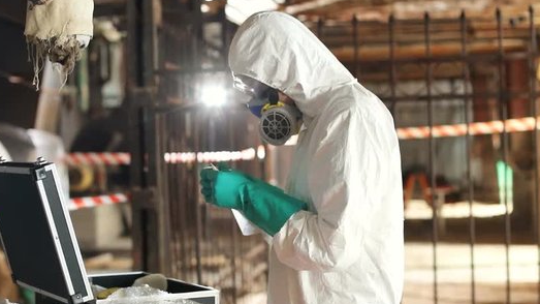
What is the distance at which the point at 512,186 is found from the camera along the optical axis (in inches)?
404

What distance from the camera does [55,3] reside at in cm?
192

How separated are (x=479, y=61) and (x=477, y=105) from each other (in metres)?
7.02

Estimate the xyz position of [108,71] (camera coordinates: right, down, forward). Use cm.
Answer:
(-159, -79, 769)

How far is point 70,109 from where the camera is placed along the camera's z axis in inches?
282

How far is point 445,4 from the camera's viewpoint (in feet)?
22.6

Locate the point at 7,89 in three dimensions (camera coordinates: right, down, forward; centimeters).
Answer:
(-177, -42, 524)

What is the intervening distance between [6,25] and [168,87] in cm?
114

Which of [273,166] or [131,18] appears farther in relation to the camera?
[273,166]

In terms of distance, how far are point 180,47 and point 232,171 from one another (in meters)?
3.01

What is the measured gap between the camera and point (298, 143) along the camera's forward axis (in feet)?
7.22

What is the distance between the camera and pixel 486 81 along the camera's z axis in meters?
10.8

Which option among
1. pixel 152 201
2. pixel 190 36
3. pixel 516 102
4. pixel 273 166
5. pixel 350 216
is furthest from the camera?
pixel 516 102

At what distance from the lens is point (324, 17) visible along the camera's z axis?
7342 mm

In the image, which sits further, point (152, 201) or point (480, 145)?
point (480, 145)

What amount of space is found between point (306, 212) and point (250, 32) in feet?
1.68

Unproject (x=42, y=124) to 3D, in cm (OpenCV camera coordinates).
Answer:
(-179, -22, 611)

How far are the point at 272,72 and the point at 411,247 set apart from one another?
25.2 ft

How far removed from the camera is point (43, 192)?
1819 mm

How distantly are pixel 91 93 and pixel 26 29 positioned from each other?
568 cm

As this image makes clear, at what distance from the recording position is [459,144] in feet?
38.1

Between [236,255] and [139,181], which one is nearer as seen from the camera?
[139,181]

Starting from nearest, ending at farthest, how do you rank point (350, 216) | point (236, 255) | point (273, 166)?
point (350, 216), point (236, 255), point (273, 166)
